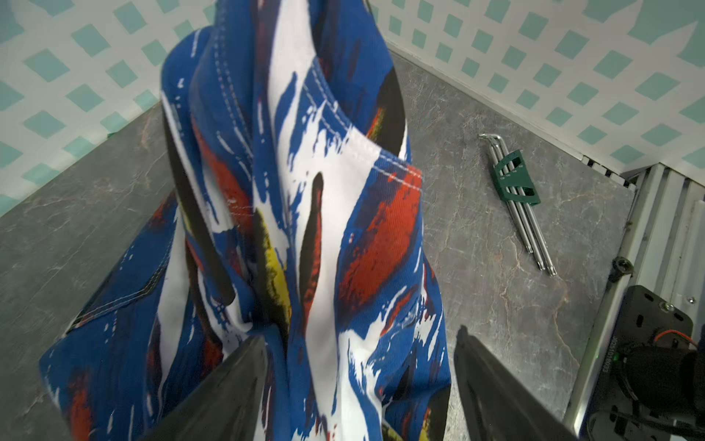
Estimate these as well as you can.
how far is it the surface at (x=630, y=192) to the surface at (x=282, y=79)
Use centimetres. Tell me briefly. Roughly 53.8 cm in a straight line.
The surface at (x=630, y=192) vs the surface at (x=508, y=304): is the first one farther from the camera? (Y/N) Y
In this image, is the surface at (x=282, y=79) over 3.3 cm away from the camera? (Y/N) Y
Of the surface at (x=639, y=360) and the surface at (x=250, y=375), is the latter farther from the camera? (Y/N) N
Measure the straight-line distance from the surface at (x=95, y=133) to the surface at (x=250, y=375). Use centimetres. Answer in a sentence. They're about 52.0 cm apart.
